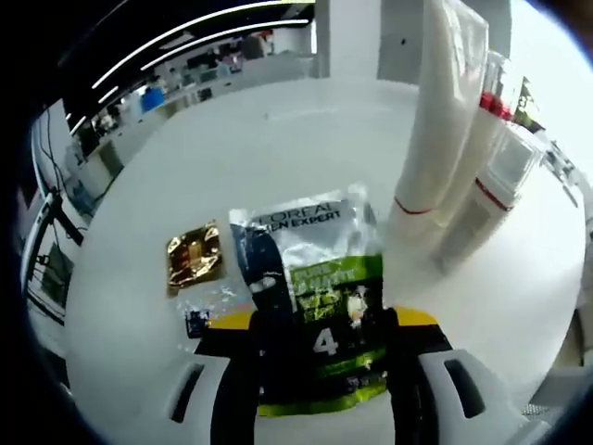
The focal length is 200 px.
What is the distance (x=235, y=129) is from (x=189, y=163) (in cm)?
12.6

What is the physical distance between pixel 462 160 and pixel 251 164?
23.6 centimetres

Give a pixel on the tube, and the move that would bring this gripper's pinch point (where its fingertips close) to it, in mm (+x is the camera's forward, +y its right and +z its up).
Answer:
(435, 121), offset (-44, 67, 107)

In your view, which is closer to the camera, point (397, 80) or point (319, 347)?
point (319, 347)

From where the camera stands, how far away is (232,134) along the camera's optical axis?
318 millimetres

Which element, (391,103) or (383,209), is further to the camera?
(391,103)

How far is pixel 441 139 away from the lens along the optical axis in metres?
0.09

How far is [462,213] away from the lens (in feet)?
0.32

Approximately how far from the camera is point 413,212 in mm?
133

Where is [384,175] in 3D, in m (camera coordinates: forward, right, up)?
(0.215, 0.080, 0.061)

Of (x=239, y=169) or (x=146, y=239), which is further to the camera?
(x=239, y=169)

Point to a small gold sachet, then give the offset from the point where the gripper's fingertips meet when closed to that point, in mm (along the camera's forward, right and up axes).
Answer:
(193,255), offset (28, -109, 26)

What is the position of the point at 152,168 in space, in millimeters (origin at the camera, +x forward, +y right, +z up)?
(280, -330, 121)

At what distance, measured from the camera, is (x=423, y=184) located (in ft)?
0.37

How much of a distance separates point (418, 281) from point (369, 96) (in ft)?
1.83

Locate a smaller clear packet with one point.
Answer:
(199, 306)

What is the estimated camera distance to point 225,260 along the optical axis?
0.492 feet

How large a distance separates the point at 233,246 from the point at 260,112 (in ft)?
1.23

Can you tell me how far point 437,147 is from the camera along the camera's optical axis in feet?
0.30

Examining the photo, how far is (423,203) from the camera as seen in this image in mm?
125
